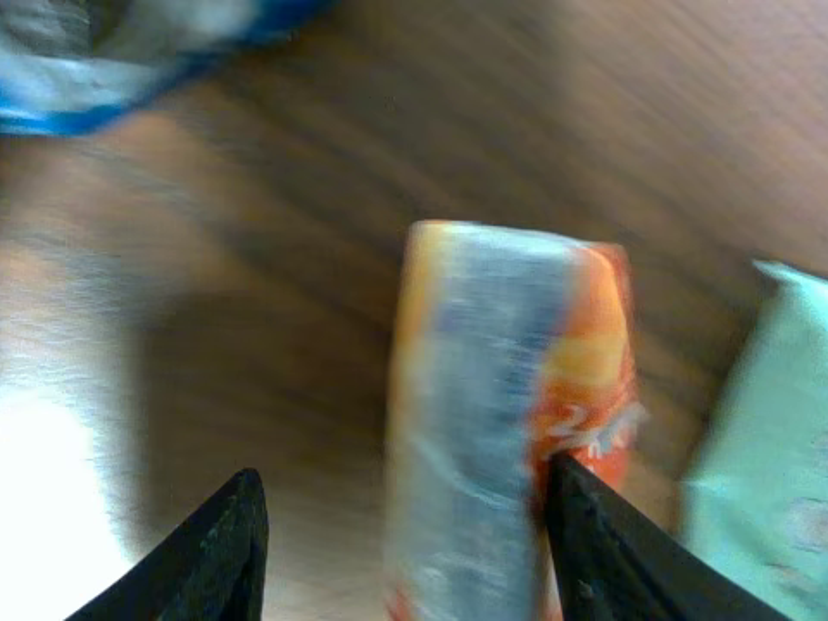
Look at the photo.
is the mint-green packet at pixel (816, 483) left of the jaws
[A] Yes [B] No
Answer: [B] No
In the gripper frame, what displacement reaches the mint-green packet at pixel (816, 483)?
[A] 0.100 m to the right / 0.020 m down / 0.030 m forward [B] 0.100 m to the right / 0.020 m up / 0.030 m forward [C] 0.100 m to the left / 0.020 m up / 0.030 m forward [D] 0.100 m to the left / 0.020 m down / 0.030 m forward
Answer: [A] 0.100 m to the right / 0.020 m down / 0.030 m forward
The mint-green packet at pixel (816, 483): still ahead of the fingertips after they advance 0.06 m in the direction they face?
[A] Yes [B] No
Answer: [B] No
